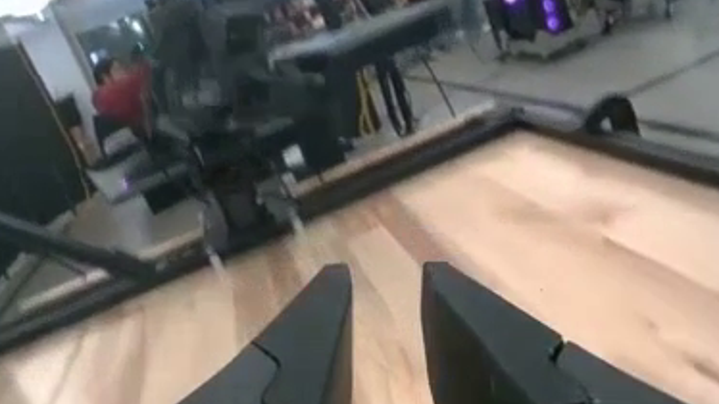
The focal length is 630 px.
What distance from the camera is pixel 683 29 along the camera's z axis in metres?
4.036

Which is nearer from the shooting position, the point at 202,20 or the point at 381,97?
the point at 202,20

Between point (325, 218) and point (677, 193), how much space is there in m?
0.390

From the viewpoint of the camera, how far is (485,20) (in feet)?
16.916

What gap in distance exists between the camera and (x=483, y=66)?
16.756ft

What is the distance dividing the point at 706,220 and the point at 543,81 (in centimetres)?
384.0

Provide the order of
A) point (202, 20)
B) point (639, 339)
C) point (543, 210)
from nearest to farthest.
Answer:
point (639, 339)
point (543, 210)
point (202, 20)

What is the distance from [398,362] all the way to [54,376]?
388 millimetres

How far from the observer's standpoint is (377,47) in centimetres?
122.8

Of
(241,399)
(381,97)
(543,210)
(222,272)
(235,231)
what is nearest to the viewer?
(241,399)

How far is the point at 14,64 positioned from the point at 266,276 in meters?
4.971

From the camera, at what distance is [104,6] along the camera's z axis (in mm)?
4812

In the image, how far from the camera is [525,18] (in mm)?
4763

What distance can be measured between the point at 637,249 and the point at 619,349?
0.115 m

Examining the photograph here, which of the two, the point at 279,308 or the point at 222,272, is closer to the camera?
the point at 279,308

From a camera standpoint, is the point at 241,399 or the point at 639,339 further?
the point at 639,339

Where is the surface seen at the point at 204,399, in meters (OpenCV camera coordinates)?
(-0.016, 0.020, 0.063)

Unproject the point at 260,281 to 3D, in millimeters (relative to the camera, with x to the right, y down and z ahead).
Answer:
(-105, 84, 657)

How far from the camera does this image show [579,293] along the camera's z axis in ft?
1.449

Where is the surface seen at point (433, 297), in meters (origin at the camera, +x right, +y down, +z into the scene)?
(0.011, 0.014, 0.094)

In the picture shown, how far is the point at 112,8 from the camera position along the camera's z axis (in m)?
4.841

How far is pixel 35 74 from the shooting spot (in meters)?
4.821

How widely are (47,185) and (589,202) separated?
484.8 centimetres
